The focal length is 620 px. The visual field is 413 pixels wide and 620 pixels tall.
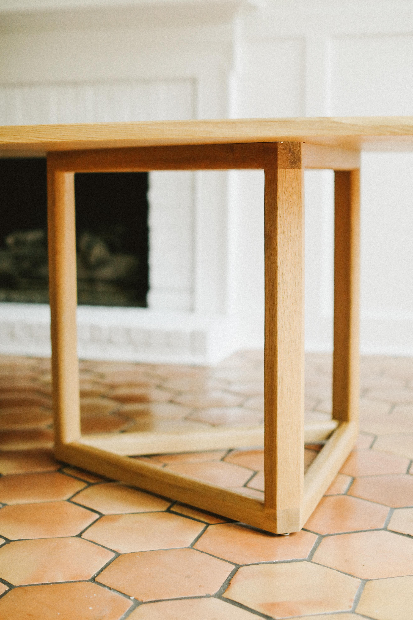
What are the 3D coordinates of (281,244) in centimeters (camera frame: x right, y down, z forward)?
(11, -10, 94)

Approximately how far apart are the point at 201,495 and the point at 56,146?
2.13 ft

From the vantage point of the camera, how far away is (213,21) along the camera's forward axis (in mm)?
2633

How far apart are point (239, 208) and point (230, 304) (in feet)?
1.41

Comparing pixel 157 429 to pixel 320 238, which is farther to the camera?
pixel 320 238

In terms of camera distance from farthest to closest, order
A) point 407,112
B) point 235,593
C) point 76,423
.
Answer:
point 407,112 → point 76,423 → point 235,593

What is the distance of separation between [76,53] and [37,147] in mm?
2045

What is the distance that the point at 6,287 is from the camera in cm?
313

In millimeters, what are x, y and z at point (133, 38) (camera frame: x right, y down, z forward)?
(-324, -1205, 2766)

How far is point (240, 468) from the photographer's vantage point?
130 centimetres

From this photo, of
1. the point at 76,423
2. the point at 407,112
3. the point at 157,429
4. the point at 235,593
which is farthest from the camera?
the point at 407,112

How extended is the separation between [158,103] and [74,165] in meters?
1.72

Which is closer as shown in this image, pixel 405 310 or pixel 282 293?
pixel 282 293

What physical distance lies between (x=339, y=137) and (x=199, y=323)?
174 centimetres

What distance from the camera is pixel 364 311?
8.95 ft

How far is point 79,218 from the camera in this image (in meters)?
3.02

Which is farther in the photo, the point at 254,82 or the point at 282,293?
the point at 254,82

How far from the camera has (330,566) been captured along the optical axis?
2.97ft

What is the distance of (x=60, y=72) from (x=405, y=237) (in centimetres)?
173

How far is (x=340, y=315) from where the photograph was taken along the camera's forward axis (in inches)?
53.4

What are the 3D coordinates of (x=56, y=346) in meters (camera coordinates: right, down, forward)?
(-0.31, 0.08, 1.28)

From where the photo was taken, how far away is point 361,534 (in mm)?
1011

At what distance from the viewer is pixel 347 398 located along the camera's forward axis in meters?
1.41
